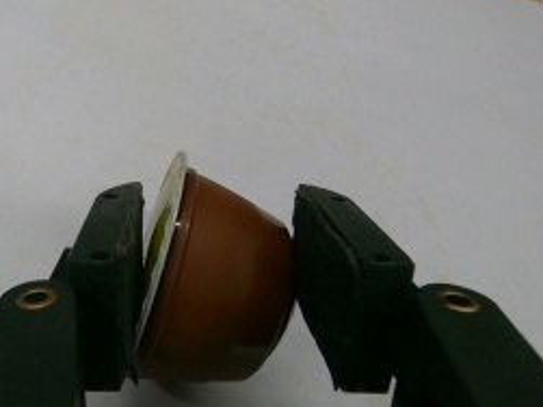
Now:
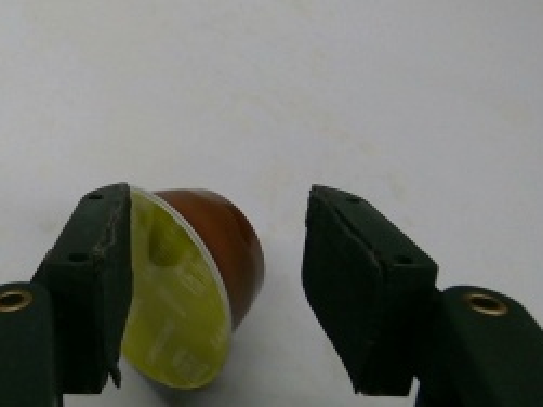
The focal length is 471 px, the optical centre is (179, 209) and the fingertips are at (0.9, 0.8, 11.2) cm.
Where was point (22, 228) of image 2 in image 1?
[46, 243]
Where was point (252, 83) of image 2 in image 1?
[279, 102]
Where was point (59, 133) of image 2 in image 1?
[85, 148]
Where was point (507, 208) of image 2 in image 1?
[536, 235]
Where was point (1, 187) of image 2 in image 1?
[26, 202]
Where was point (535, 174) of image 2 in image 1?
out of view
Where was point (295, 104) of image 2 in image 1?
[323, 125]
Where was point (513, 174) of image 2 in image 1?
[541, 199]
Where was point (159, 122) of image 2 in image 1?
[186, 139]
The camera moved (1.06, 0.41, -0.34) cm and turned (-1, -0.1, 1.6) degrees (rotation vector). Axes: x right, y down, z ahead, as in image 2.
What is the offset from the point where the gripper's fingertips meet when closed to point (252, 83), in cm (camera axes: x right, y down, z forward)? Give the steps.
Same point in image 1: (279, 102)
Lens distortion: small
With the camera's turn undone = (279, 102) rotated by (1, 0.1, -1.6) degrees = (277, 90)
Parallax in x = 277 − 252 = 25 px
Pixels from centre = 277 − 179 = 98 px
Depth = (focal length × move right − pixels from centre × move ahead) / parallax = (471 × 1.06 − 98 × (-0.34)) / 25 = (499.26 − (-33.32)) / 25 = 532.58 / 25 = 21.3 cm
Right of the camera = (x − centre x) × depth / focal length = (252 − 179) × 21.3 / 471 = 3.3 cm
Down from the camera = (y − centre y) × depth / focal length = (83 − 209) × 21.3 / 471 = -5.7 cm
Offset = (right, down, depth) − fingertips = (3.3, -5.7, 21.3) − (0.9, 0.8, 11.2) = (2.4, -6.5, 10.1) cm
Between the fingers? no
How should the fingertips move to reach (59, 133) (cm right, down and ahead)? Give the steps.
Same point in image 1: (85, 148)
Lens distortion: small
With the camera's turn undone = (85, 148) rotated by (1, 0.1, -1.6) degrees = (84, 142)
Parallax in x = 84 − 59 = 25 px
Pixels from centre = 84 − 179 = -95 px
Depth = (focal length × move right − pixels from centre × move ahead) / parallax = (471 × 1.06 − (-95) × (-0.34)) / 25 = (499.26 − 32.3) / 25 = 466.96 / 25 = 18.7 cm
Right of the camera = (x − centre x) × depth / focal length = (59 − 179) × 18.7 / 471 = -4.8 cm
Down from the camera = (y − centre y) × depth / focal length = (133 − 209) × 18.7 / 471 = -3.0 cm
Offset = (right, down, depth) − fingertips = (-4.8, -3.0, 18.7) − (0.9, 0.8, 11.2) = (-5.7, -3.8, 7.5) cm
Between the fingers? no
